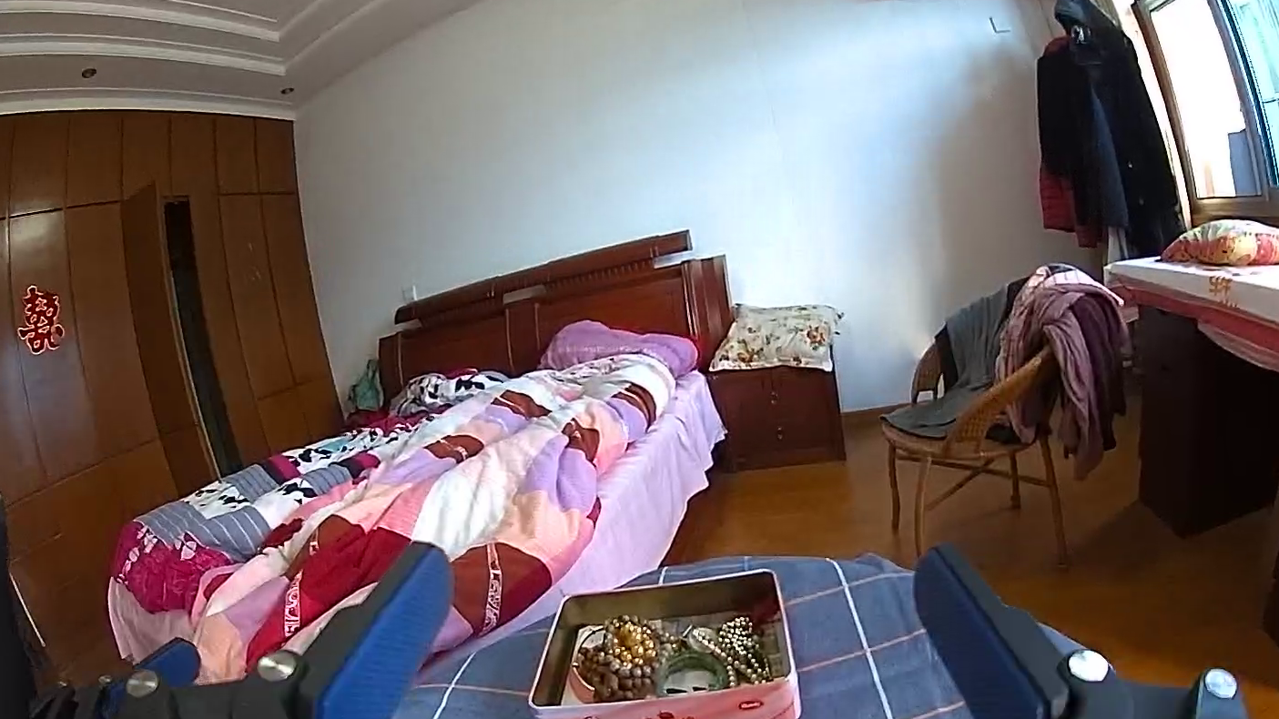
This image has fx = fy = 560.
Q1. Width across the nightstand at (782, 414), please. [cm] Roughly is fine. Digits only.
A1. 49

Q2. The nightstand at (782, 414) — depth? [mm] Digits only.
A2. 2299

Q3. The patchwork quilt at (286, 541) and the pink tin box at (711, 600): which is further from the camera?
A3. patchwork quilt

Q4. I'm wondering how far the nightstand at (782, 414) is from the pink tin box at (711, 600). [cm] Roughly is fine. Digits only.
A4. 186

